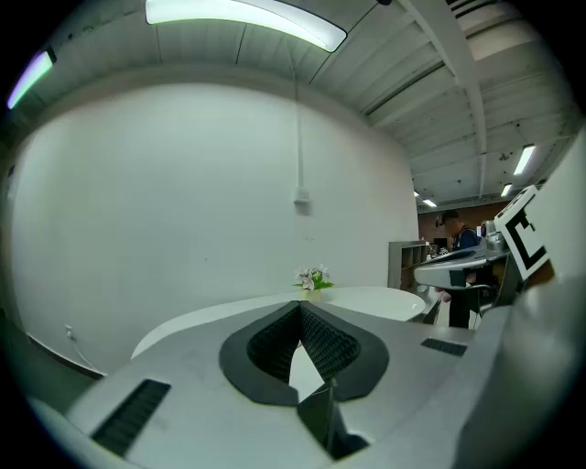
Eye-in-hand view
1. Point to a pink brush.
Pink brush not found
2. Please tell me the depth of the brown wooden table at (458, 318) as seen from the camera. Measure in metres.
No brown wooden table visible
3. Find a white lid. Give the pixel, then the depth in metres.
White lid not found
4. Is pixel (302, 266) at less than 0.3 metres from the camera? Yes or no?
No
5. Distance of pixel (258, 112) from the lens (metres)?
0.730
